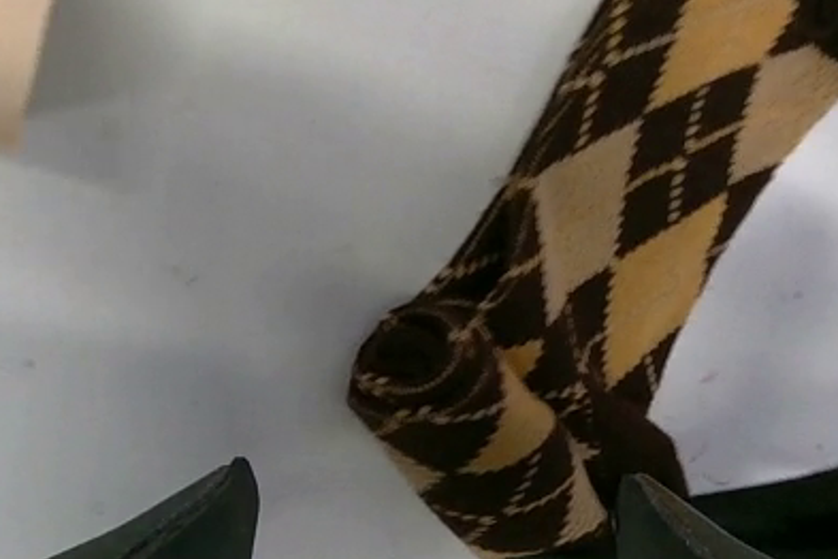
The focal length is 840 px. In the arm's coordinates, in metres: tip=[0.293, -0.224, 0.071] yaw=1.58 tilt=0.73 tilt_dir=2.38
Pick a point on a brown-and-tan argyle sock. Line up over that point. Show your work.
Brown-and-tan argyle sock: at (506, 385)
Going straight down, the gripper lands at: (314, 385)
Error right in the picture ≈ 0.031 m
Error up in the picture ≈ 0.006 m
Picture right, in the arm's axes = (cos(yaw), sin(yaw)) = (cos(1.58), sin(1.58)) = (-0.009, 1.000)
Picture up, in the arm's axes = (-sin(yaw), cos(yaw)) = (-1.000, -0.009)
Move = error right × picture right + error up × picture up = 0.031 × (-0.009, 1.000) + 0.006 × (-1.000, -0.009) = (-0.006, 0.031) m
Goal = tip + move = (0.293, -0.224) + (-0.006, 0.031) = (0.287, -0.193) m
Length of the move = √((-0.006)² + 0.031²) = 0.032 m
Lined up to begin with (within 0.02 m)? 0.032 ≥ 0.02, so no
